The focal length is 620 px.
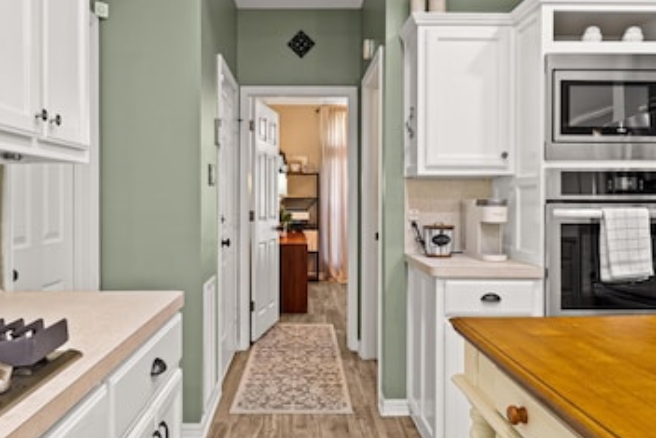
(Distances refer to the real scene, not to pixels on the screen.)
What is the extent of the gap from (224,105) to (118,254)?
150 centimetres

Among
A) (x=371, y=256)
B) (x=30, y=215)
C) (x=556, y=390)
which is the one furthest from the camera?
(x=371, y=256)

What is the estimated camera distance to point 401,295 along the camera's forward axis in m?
3.63

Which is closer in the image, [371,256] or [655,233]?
[655,233]

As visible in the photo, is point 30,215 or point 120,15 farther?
point 120,15

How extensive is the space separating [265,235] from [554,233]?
10.2 ft

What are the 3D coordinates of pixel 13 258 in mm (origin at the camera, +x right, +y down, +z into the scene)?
(-1182, 147, 2283)

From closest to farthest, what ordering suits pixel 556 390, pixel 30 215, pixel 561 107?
pixel 556 390
pixel 30 215
pixel 561 107

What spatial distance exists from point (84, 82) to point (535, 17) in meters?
2.15

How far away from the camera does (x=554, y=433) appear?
3.90ft

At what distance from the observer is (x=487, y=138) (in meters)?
3.33

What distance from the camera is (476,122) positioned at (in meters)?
3.32

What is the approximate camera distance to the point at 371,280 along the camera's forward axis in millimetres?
4733

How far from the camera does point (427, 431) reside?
3193mm

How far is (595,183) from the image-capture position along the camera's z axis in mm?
2976

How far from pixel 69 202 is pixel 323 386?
208cm

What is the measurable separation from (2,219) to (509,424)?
1775 mm

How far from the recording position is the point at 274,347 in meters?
5.17

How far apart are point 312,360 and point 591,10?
3.09m

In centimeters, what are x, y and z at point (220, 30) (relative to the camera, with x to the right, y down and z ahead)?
(-72, -125, 405)

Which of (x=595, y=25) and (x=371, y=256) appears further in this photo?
(x=371, y=256)

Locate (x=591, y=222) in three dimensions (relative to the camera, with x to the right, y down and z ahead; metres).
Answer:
(1.23, 0.02, 2.95)

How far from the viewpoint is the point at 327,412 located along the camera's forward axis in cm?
364
